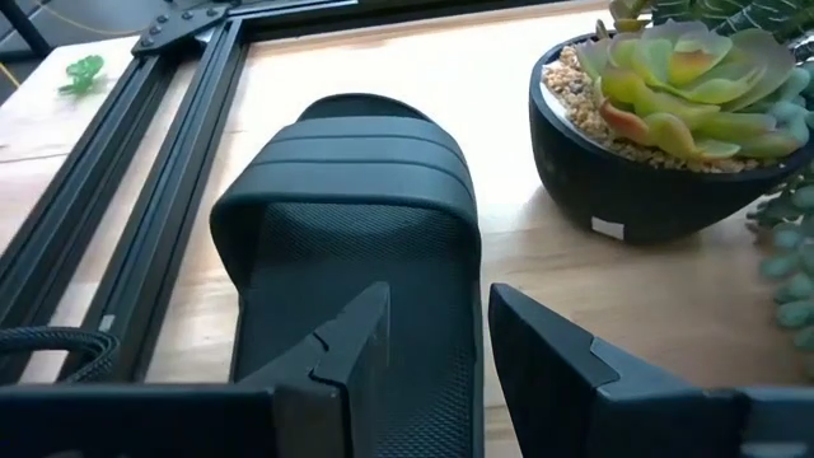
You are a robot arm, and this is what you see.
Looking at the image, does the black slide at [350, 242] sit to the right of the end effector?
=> no
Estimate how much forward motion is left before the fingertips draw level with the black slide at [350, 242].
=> 5.7 cm
